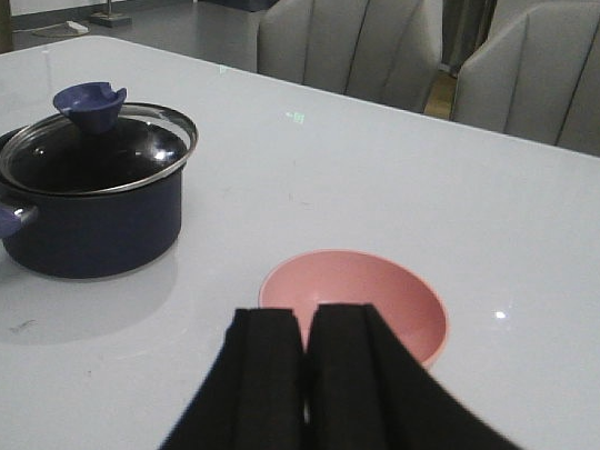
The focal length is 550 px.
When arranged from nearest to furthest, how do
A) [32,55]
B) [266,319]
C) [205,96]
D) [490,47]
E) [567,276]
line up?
[266,319]
[567,276]
[205,96]
[32,55]
[490,47]

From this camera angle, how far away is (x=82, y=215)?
0.434 meters

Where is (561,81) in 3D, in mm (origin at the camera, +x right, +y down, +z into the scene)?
(583, -320, 1223)

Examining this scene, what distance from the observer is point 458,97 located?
47.99 inches

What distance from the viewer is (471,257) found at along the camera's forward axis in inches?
22.43

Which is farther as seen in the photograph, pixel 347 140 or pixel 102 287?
pixel 347 140

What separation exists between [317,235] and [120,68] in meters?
0.599

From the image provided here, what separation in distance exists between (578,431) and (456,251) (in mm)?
218

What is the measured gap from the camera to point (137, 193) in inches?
17.52

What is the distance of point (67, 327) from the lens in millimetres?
426

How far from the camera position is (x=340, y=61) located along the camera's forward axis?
143.9 cm

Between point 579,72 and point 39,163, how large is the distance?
1162 mm

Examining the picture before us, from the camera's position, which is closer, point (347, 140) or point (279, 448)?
point (279, 448)

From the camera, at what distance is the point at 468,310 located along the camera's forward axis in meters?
0.497

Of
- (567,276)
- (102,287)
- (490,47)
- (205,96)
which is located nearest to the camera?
(102,287)

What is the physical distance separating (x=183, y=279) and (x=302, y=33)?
1.079 m

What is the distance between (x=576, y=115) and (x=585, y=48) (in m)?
0.145

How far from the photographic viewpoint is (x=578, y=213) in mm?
676

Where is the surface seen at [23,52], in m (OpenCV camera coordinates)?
(-0.501, -0.313, 0.980)

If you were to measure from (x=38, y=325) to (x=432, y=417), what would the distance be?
414 millimetres

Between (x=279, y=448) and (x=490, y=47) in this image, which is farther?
(x=490, y=47)

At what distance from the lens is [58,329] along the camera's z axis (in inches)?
16.63

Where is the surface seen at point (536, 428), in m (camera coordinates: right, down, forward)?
(0.164, 0.141, 0.394)
